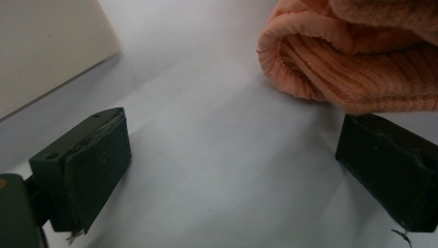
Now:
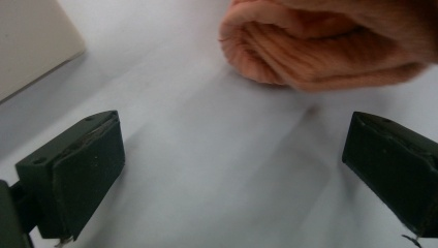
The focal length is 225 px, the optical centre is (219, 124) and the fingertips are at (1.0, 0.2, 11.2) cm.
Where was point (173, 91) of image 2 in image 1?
[202, 99]
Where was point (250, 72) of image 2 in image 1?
[287, 86]
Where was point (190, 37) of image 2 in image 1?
[225, 44]
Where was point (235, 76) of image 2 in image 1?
[268, 89]
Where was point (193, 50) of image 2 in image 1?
[227, 57]
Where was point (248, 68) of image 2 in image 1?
[285, 82]
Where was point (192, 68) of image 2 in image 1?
[225, 76]
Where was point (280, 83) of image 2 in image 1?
[318, 99]
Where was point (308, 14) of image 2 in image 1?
[357, 27]
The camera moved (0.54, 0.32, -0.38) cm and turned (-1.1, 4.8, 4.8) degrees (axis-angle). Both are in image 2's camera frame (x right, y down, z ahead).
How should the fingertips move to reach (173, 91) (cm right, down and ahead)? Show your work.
Match in image 1: (202, 99)
Lens distortion: small
Without the rotation = (202, 99) rotated by (1.1, -4.8, -4.8) degrees = (181, 97)
Shift in x = 181 - 173 = 8 px, too small to triangulate
Estimated depth ~ 11.7 cm
Right of the camera = (x - centre x) * depth / focal length = (173 - 219) * 11.7 / 225 = -2.4 cm
Down from the camera = (y - centre y) * depth / focal length = (91 - 124) * 11.7 / 225 = -1.7 cm
From the fingertips = (right, down, depth) - fingertips = (-2.4, -1.7, 11.7) - (1.0, 0.2, 11.2) = (-3.4, -1.9, 0.5) cm
Is that point where the fingertips would close? maybe
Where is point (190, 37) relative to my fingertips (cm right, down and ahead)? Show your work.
Match in image 1: (225, 44)
Lens distortion: small
Without the rotation = (225, 44) rotated by (1.1, -4.8, -4.8) degrees = (199, 39)
Shift in x = 199 - 190 = 9 px, too small to triangulate
Estimated depth ~ 13.2 cm
Right of the camera = (x - centre x) * depth / focal length = (190 - 219) * 13.2 / 225 = -1.7 cm
Down from the camera = (y - centre y) * depth / focal length = (37 - 124) * 13.2 / 225 = -5.1 cm
From the fingertips = (right, down, depth) - fingertips = (-1.7, -5.1, 13.2) - (1.0, 0.2, 11.2) = (-2.7, -5.3, 2.0) cm
Is that point where the fingertips would close? no
